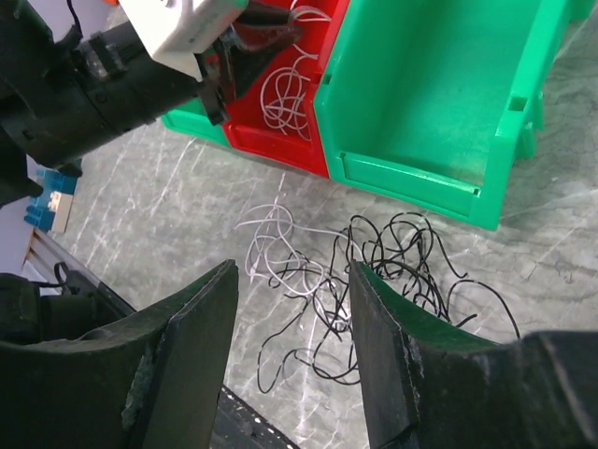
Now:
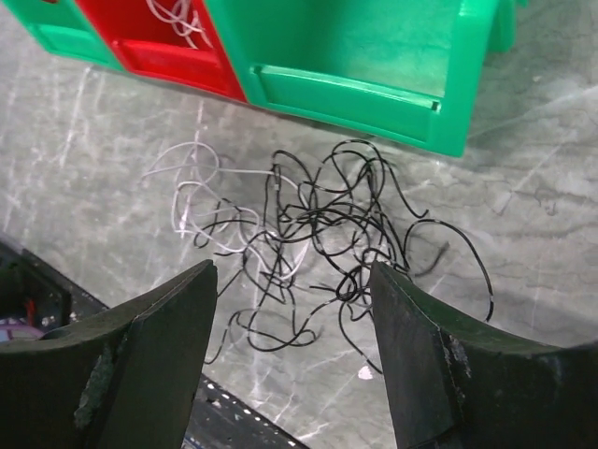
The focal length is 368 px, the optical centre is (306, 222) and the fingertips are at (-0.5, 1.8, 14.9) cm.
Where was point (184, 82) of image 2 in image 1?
[277, 159]
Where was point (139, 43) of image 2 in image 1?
[248, 128]
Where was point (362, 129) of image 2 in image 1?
[417, 204]
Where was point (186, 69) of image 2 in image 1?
[282, 150]
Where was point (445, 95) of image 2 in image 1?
[483, 185]
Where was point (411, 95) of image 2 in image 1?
[458, 183]
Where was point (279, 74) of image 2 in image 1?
[357, 160]
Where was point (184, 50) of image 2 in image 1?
[282, 136]
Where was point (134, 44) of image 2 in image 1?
[243, 129]
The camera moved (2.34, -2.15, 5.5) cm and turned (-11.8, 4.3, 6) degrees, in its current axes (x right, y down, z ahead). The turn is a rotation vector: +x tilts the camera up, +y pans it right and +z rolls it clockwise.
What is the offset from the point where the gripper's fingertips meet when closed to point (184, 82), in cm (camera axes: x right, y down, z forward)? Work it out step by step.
Match in image 1: (277, 159)
Lens distortion: small
With the camera's turn undone = (277, 159) rotated by (11.8, -4.3, -6) degrees = (235, 81)
Shift in x = 235 - 184 = 51 px
Pixels from centre = 235 - 306 = -71 px
Depth = (focal length * move right - pixels from centre * move ahead) / shift = (368 * 2.34 - (-71) * 5.5) / 51 = (861.12 - (-390.5)) / 51 = 1251.62 / 51 = 24.5 cm
Right of the camera = (x - centre x) * depth / focal length = (184 - 306) * 24.5 / 368 = -8.1 cm
Down from the camera = (y - centre y) * depth / focal length = (82 - 222) * 24.5 / 368 = -9.3 cm
Offset = (right, down, depth) - fingertips = (-8.1, -9.3, 24.5) - (-0.5, 1.8, 14.9) = (-7.6, -11.1, 9.6) cm
Between the fingers? no
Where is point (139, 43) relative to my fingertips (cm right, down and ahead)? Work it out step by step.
Match in image 1: (248, 128)
Lens distortion: small
With the camera's turn undone = (248, 128) rotated by (11.8, -4.3, -6) degrees = (199, 48)
Shift in x = 199 - 139 = 60 px
Pixels from centre = 199 - 306 = -107 px
Depth = (focal length * move right - pixels from centre * move ahead) / shift = (368 * 2.34 - (-107) * 5.5) / 60 = (861.12 - (-588.5)) / 60 = 1449.62 / 60 = 24.2 cm
Right of the camera ≈ -11.1 cm
Down from the camera ≈ -11.9 cm
Offset = (right, down, depth) - fingertips = (-11.1, -11.9, 24.2) - (-0.5, 1.8, 14.9) = (-10.6, -13.7, 9.3) cm
Between the fingers? no
